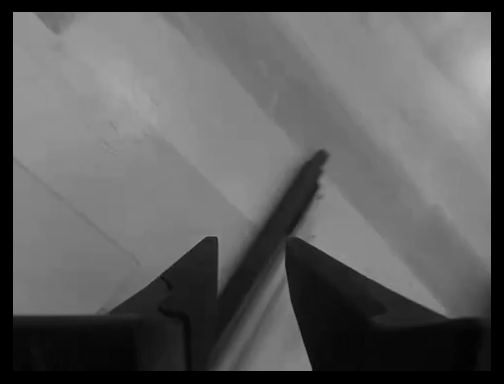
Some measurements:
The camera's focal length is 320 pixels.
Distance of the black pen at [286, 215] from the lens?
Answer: approx. 150 mm
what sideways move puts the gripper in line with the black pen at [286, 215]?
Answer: 19 mm to the right
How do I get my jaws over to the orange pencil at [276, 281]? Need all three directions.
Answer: 14 mm to the right, 31 mm down, 25 mm forward
